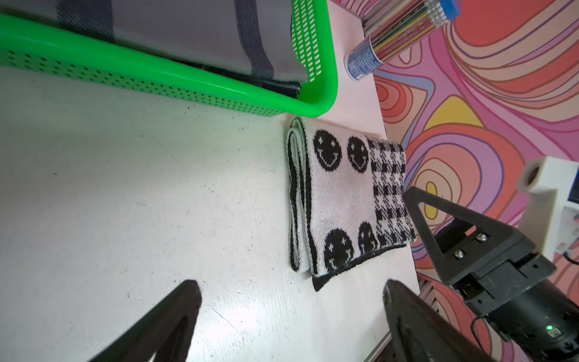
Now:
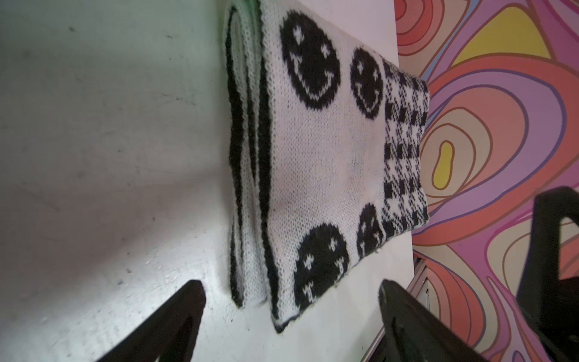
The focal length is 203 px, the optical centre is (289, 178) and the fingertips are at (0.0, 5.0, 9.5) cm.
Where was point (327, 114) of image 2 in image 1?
[336, 173]
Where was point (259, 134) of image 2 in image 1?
[306, 184]
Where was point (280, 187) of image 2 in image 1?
[315, 208]
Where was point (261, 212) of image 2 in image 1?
[307, 220]
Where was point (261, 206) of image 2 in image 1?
[307, 217]
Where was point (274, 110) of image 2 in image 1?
[312, 174]
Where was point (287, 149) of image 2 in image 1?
[318, 190]
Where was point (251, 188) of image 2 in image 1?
[301, 209]
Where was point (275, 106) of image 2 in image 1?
[312, 172]
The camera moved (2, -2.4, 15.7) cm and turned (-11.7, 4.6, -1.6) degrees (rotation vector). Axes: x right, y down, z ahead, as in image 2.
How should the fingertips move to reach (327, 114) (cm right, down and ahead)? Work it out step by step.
Same point in image 1: (336, 173)
Lens distortion: small, but non-square pixels can throw off triangulation
Depth ~ 15.7 cm
Right of the camera ~ 3.0 cm
Down from the camera ~ -4.6 cm
From the fingertips = (right, down, depth) - fingertips = (3.0, -4.6, 15.7) - (0.0, 5.0, 9.5) = (3.0, -9.6, 6.2) cm
Would the fingertips close on that exact spot? no
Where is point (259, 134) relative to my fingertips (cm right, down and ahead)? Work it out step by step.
Same point in image 1: (306, 184)
Lens distortion: small
Corrected for the turn = (306, 184) rotated by (11.7, -4.6, 1.6) degrees = (290, 142)
Shift in x = 290 - 259 = 31 px
Pixels from centre = 290 - 289 = 1 px
Depth = (focal length * move right - pixels from centre * move ahead) / shift = (203 * 2 - 1 * 15.7) / 31 = (406 - 15.7) / 31 = 390.3 / 31 = 12.6 cm
Right of the camera = (x - centre x) * depth / focal length = (259 - 289) * 12.6 / 203 = -1.9 cm
Down from the camera = (y - centre y) * depth / focal length = (134 - 178) * 12.6 / 203 = -2.7 cm
From the fingertips = (right, down, depth) - fingertips = (-1.9, -2.7, 12.6) - (0.0, 5.0, 9.5) = (-1.9, -7.7, 3.1) cm
Would the fingertips close on that exact spot? no
